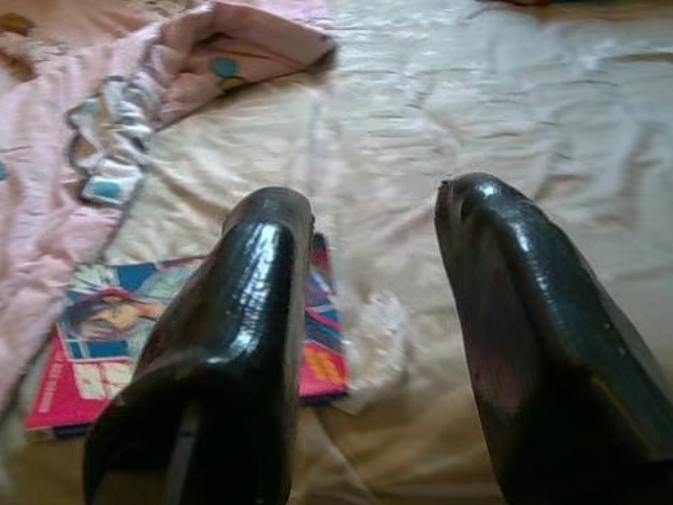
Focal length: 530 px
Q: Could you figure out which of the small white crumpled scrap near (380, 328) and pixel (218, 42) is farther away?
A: pixel (218, 42)
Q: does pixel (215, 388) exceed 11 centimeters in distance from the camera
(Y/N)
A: N
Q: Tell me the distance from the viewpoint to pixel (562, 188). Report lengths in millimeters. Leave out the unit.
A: 526
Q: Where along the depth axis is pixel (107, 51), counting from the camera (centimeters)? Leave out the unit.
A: 65.7
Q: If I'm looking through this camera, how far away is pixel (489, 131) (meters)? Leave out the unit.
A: 0.627
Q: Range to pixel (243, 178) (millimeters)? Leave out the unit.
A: 558
